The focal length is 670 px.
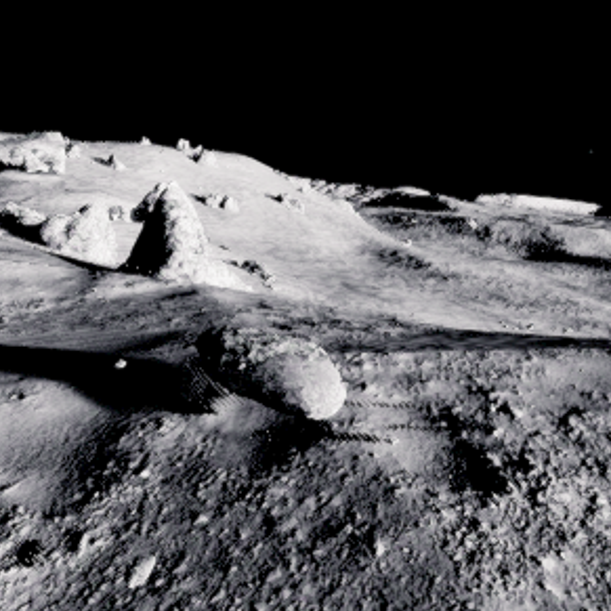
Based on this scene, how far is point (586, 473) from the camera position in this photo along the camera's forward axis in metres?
4.15

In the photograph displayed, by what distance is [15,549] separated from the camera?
134 inches

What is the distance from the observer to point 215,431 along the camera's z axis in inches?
171

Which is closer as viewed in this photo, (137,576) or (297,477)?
(137,576)

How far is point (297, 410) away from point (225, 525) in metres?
0.73

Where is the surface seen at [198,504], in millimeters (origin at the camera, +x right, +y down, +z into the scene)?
(-589, 1022, 3735)

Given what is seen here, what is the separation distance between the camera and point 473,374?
5.29 metres

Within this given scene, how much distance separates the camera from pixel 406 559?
3311mm

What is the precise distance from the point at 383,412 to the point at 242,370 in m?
0.96

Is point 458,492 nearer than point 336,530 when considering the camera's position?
No

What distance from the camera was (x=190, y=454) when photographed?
4.13 m

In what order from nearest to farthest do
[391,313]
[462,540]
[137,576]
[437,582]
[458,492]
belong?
[137,576] → [437,582] → [462,540] → [458,492] → [391,313]

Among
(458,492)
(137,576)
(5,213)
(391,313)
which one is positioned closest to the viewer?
(137,576)

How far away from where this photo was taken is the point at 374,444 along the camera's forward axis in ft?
13.6

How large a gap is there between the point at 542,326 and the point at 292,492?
249ft

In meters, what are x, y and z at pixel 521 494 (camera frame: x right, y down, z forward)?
(1.10, 0.94, 3.85)

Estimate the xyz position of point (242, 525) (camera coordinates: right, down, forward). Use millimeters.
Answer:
(-339, 1067, 3569)

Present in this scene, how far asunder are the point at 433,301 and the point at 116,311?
72.2 m

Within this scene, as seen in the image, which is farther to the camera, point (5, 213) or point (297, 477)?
point (5, 213)

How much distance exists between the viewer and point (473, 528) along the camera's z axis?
3.51 meters

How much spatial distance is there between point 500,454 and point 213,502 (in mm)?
1689

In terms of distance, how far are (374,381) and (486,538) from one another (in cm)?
164

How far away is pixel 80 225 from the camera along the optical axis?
2599cm
